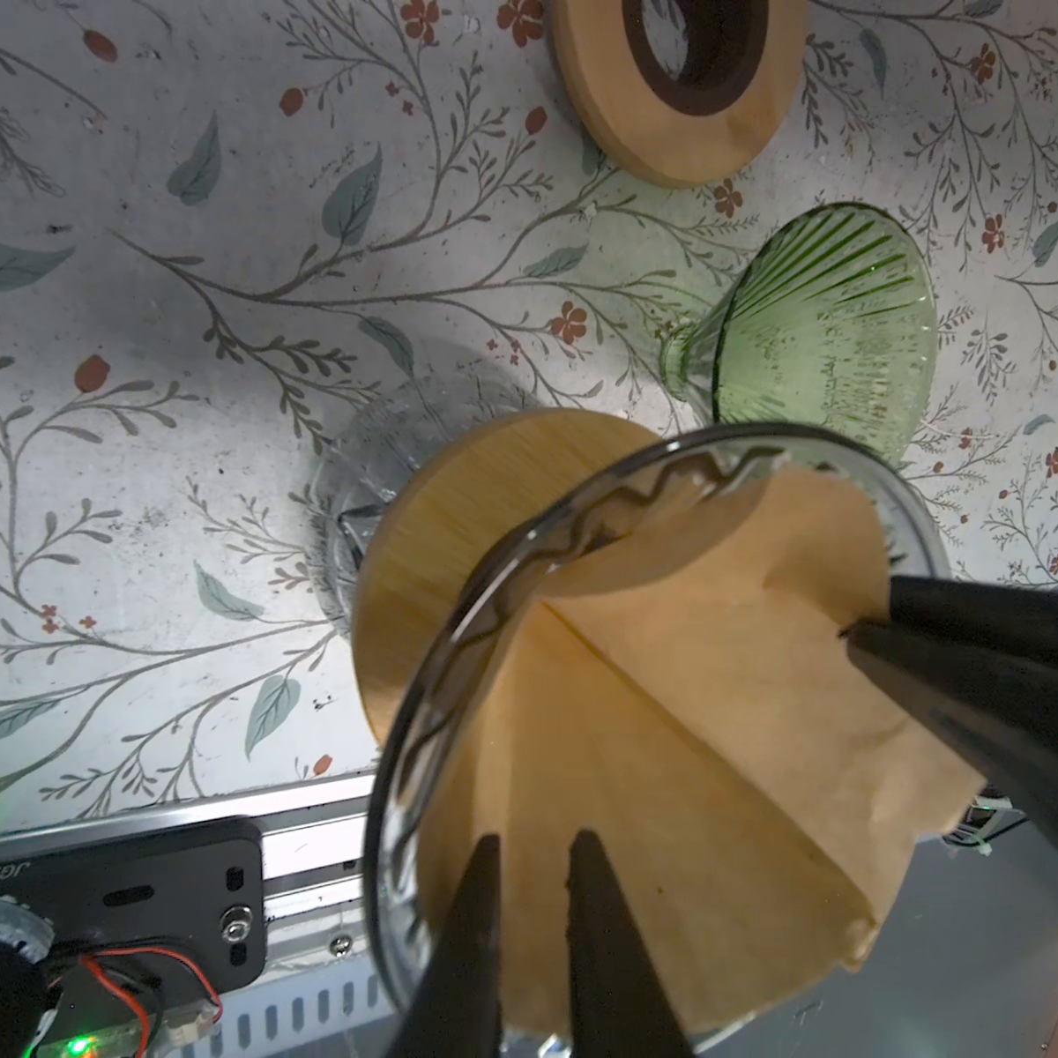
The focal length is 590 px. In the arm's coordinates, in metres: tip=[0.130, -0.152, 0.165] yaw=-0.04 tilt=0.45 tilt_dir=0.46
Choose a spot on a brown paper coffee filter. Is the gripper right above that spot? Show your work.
Brown paper coffee filter: pixel (795, 777)
Spot straight below the gripper: (370, 569)
Offset right in the image ≈ 0.064 m
Offset up in the image ≈ -0.005 m
Image right, in the arm's axes = (cos(yaw), sin(yaw)) = (cos(-0.04), sin(-0.04)) = (0.999, -0.040)
Image up, in the arm's axes = (-sin(yaw), cos(yaw)) = (0.040, 0.999)
Move = offset right · image right + offset up · image up = 0.064 · (0.999, -0.040) + (-0.005) · (0.040, 0.999) = (0.064, -0.008) m
Target = tip + move = (0.130, -0.152) + (0.064, -0.008) = (0.194, -0.160) m
Length of the move = √(0.064² + (-0.008)²) = 0.064 m
Lined up (within 0.02 m)? 0.064 ≥ 0.02, so no
